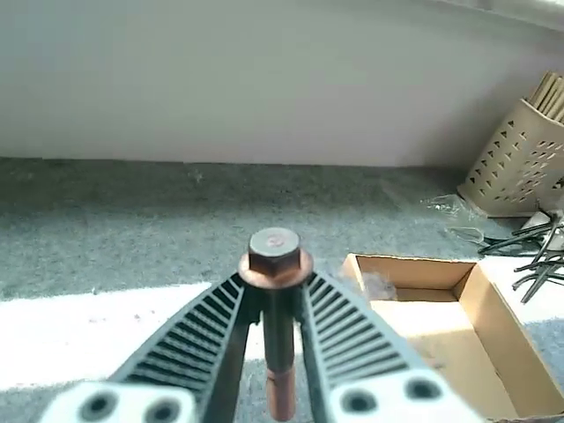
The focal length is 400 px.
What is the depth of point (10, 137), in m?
0.416
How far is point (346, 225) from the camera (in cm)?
48.9
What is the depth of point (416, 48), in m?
0.486
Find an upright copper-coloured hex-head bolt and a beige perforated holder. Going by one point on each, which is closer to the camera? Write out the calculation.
Upright copper-coloured hex-head bolt: pixel (275, 256), depth ≈ 11.6 cm
Beige perforated holder: pixel (520, 162), depth ≈ 54.5 cm
Depths: 11.6 < 54.5
Closer to the camera: upright copper-coloured hex-head bolt
